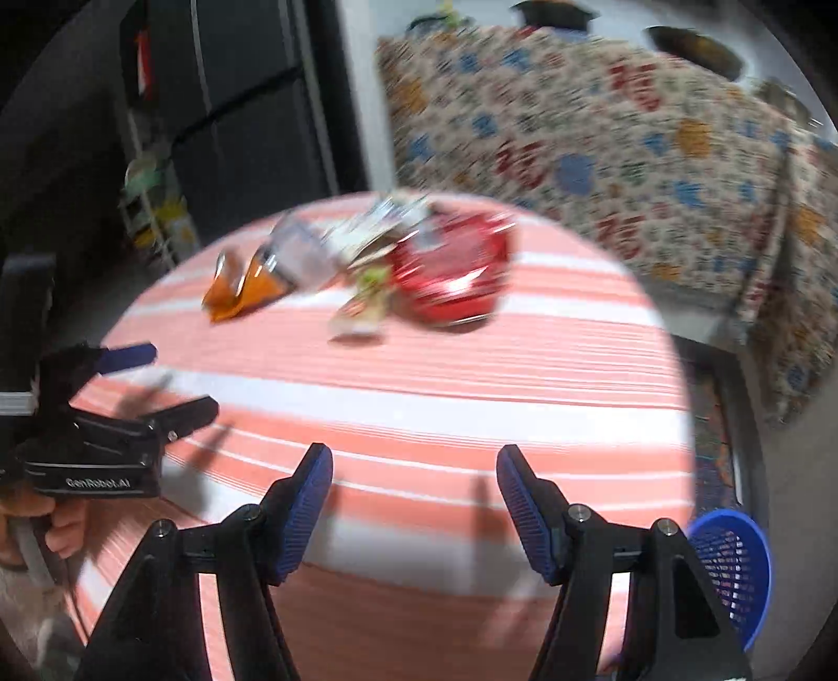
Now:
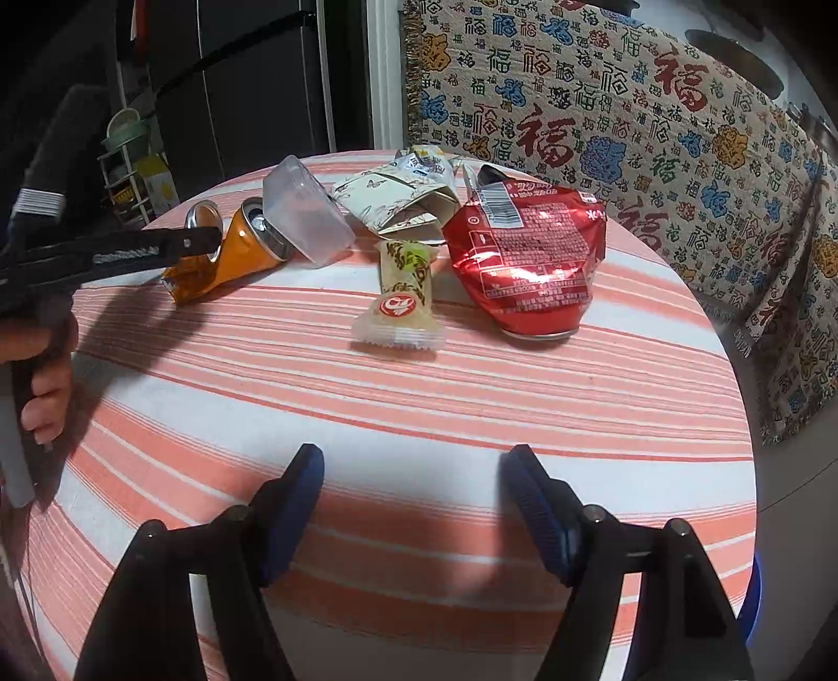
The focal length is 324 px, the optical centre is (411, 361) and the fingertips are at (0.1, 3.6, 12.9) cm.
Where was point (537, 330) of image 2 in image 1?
[452, 317]
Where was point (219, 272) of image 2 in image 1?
[242, 299]
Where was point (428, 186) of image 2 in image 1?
[385, 227]
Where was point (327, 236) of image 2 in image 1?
[317, 270]
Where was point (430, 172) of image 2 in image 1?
[392, 215]
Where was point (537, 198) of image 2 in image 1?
[455, 224]
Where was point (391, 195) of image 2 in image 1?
[360, 237]
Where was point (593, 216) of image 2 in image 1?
[501, 229]
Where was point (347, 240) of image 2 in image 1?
[333, 272]
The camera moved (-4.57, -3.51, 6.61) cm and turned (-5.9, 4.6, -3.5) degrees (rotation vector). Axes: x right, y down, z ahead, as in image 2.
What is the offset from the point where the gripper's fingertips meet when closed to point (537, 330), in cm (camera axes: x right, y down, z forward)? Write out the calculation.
Same point in image 1: (452, 317)
Lens distortion: small
Corrected for the turn = (452, 317) rotated by (5.9, -4.6, 3.5) degrees = (430, 285)
Disparity in x = 430 - 537 = -107 px
Pixels from centre = 430 - 411 = 19 px
Depth = (focal length × move right - pixels from centre × move ahead) / disparity = (324 × (-4.57) - 19 × 6.61) / (-107) = (-1480.68 - 125.59) / (-107) = -1606.27 / (-107) = 15.0 cm
Right of the camera ≈ 6.2 cm
Down from the camera ≈ -1.5 cm
Offset = (right, down, depth) - fingertips = (6.2, -1.5, 15.0) - (0.1, 3.6, 12.9) = (6.1, -5.1, 2.1) cm
Would the fingertips close on that exact spot? no
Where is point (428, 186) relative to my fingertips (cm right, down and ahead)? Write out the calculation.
Same point in image 1: (385, 227)
Lens distortion: large, but it has little effect on this depth
Corrected for the turn = (385, 227) rotated by (5.9, -4.6, 3.5) degrees = (366, 182)
Disparity in x = 366 - 428 = -62 px
Pixels from centre = 366 - 411 = -45 px
Depth = (focal length × move right - pixels from centre × move ahead) / disparity = (324 × (-4.57) - (-45) × 6.61) / (-62) = (-1480.68 - (-297.45)) / (-62) = -1183.23 / (-62) = 19.1 cm
Right of the camera ≈ 1.1 cm
Down from the camera ≈ -11.6 cm
Offset = (right, down, depth) - fingertips = (1.1, -11.6, 19.1) - (0.1, 3.6, 12.9) = (1.0, -15.2, 6.2) cm
Would the fingertips close on that exact spot? no
